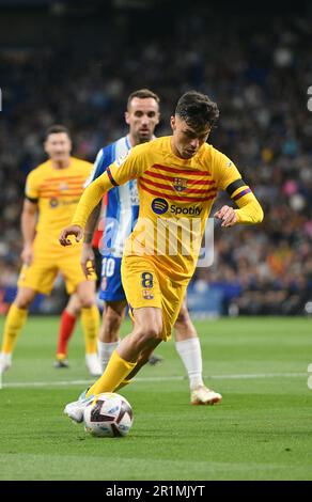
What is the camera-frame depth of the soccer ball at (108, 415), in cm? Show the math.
Edge pixels: (83, 415), (133, 415)
Physical size across the view ≈ 31.7 cm
Apparent size = 133 − 83 = 50 px
Focal length ≈ 2300 px
Depth = focal length × physical size ÷ apparent size = 2300 × 31.7 ÷ 50 = 1458.2 cm
